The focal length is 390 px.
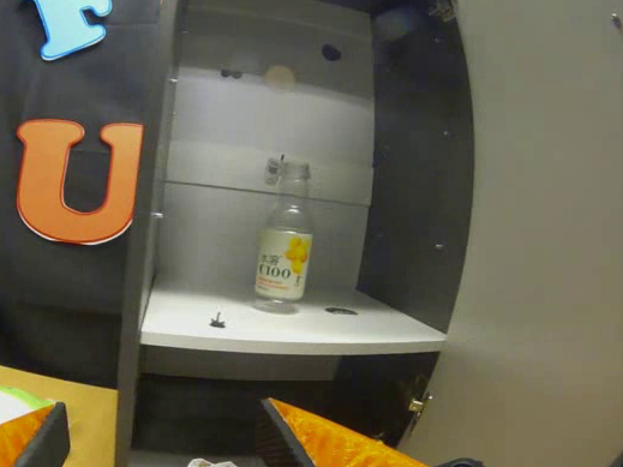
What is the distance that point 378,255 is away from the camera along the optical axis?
616 millimetres

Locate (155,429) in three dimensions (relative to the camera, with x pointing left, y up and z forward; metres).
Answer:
(0.180, -0.291, 0.406)

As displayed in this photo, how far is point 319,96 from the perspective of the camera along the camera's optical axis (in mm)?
628

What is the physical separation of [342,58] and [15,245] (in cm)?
82.4

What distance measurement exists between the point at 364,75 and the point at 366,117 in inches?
3.68

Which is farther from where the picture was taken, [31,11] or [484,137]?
[31,11]

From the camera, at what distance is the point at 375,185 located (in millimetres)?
653

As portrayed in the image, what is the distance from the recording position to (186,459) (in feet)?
1.180

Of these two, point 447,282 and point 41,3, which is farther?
point 41,3

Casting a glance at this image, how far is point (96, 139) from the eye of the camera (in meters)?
0.713

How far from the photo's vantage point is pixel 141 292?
0.917ft

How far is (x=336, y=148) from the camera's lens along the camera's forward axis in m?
0.640

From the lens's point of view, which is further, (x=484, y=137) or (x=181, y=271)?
(x=181, y=271)

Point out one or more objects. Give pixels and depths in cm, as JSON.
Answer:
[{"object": "bottle", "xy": [286, 238], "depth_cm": 44.0}]

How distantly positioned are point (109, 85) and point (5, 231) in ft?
1.504

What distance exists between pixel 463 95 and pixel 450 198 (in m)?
0.146

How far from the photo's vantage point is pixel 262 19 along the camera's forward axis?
587 mm

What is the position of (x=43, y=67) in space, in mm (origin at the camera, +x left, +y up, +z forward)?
(591, 469, 667)
